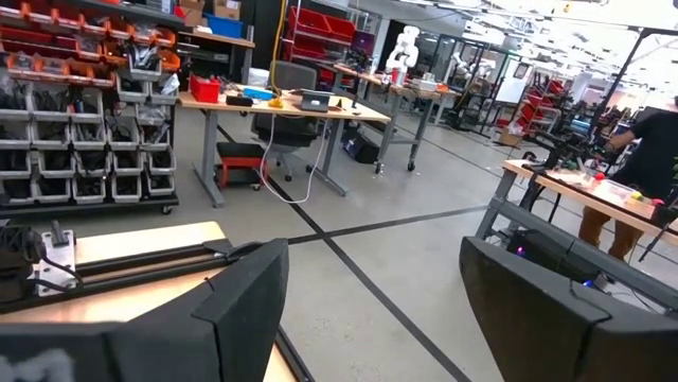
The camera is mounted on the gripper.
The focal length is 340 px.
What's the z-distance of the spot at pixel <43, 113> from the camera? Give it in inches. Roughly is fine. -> 68in or so.
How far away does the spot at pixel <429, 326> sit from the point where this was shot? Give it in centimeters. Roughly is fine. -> The spot at pixel <429, 326> sits about 196cm away.
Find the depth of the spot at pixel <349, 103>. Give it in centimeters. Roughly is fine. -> Looks like 325cm.
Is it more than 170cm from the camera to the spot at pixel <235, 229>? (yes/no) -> yes
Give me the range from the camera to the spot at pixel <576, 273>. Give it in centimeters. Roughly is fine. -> 195cm.
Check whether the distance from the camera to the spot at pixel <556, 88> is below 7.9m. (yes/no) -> yes
